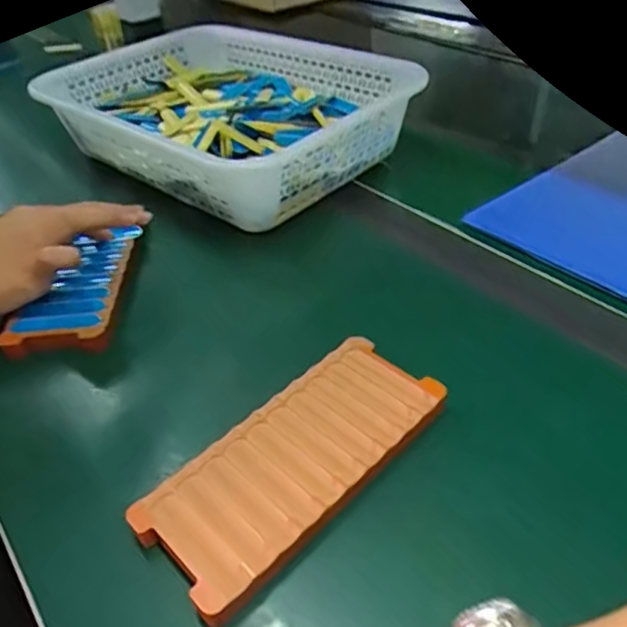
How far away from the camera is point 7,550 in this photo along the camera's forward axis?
51.8 centimetres

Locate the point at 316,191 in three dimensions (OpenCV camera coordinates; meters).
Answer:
(0.003, -0.112, 0.530)

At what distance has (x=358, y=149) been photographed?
54.4 cm

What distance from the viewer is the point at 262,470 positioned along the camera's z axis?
0.31 m

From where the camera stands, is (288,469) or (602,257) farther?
(602,257)

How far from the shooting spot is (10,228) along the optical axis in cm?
42.4

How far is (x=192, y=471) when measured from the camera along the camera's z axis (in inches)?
12.29

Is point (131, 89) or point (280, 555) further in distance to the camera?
point (131, 89)

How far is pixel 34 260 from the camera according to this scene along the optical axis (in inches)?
15.47

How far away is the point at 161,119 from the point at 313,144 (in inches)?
10.23

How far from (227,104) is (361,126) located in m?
0.21

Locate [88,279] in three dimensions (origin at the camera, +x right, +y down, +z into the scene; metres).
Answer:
(-0.177, -0.027, 0.456)

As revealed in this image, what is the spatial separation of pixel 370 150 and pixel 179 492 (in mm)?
386

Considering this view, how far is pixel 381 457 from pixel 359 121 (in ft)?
1.06

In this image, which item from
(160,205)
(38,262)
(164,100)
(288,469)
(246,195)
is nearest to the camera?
(288,469)

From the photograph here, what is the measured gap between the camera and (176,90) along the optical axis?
69.7 cm

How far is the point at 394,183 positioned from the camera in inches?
63.01

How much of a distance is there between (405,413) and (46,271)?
0.27m

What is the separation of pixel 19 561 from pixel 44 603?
0.06 meters

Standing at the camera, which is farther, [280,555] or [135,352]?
[135,352]

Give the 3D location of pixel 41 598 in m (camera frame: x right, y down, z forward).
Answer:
(-0.257, 0.269, 0.548)

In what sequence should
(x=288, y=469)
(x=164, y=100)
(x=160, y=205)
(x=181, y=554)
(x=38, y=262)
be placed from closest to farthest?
(x=181, y=554)
(x=288, y=469)
(x=38, y=262)
(x=160, y=205)
(x=164, y=100)

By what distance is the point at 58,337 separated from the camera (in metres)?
0.41
